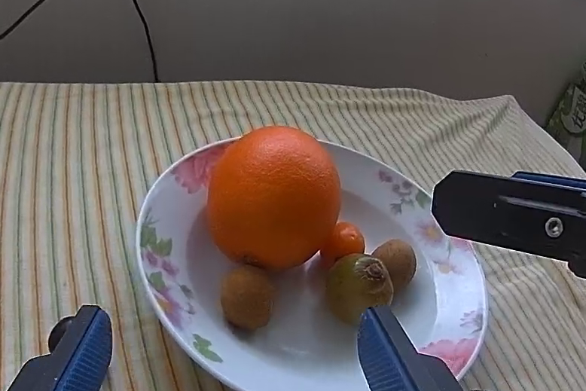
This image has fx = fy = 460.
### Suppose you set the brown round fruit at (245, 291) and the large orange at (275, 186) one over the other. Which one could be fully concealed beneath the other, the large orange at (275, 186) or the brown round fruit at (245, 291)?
the brown round fruit

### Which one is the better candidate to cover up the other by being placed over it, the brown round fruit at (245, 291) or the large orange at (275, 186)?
the large orange

